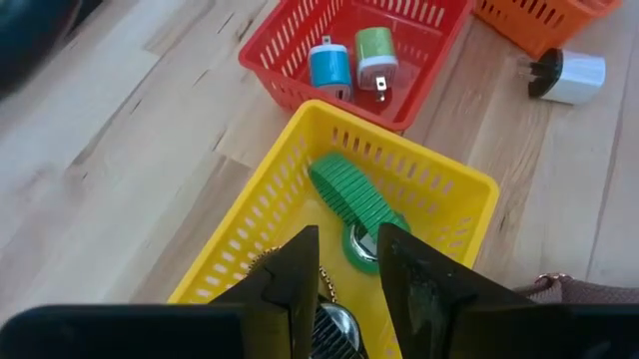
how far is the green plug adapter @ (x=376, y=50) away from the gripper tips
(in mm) The distance separating the green plug adapter @ (x=376, y=50) from the fingertips is 164 mm.
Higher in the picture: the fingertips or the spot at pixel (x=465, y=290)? In the picture, the fingertips appear higher than the spot at pixel (x=465, y=290).
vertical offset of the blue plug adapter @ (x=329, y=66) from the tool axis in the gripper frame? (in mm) The up/down offset of the blue plug adapter @ (x=329, y=66) from the tool axis, in the tool frame, is 55 mm up.
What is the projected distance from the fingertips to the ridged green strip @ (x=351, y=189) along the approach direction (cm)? In the gripper's forward direction, the gap from the tips to the ridged green strip @ (x=351, y=189) measures 7.1 cm.
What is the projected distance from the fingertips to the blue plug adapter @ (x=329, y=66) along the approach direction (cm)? Ignoring sideways offset, the blue plug adapter @ (x=329, y=66) is ahead of the fingertips along the tool axis by 14.1 cm.
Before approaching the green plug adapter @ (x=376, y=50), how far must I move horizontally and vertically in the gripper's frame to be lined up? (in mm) In gripper coordinates, pointing the fingers straight at the green plug adapter @ (x=376, y=50) calls for a shift of 28 mm right and 66 mm up.
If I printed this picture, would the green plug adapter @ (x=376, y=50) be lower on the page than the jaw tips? No.
